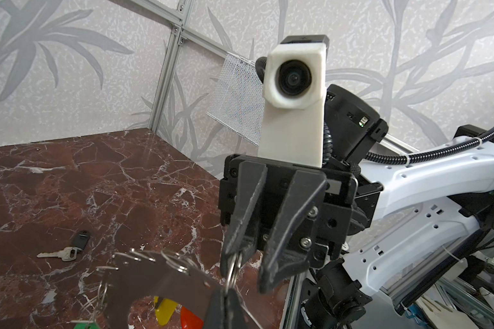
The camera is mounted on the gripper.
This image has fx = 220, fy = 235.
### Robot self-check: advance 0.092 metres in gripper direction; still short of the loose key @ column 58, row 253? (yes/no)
Yes.

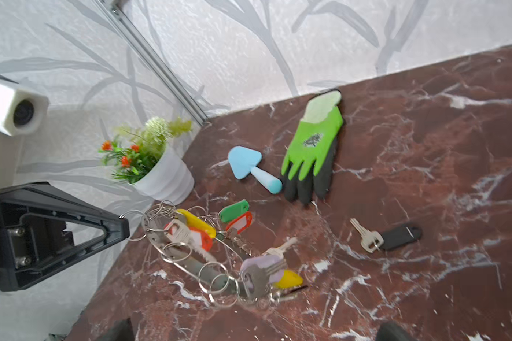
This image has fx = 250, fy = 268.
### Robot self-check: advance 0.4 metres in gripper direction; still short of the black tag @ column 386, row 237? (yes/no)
No.

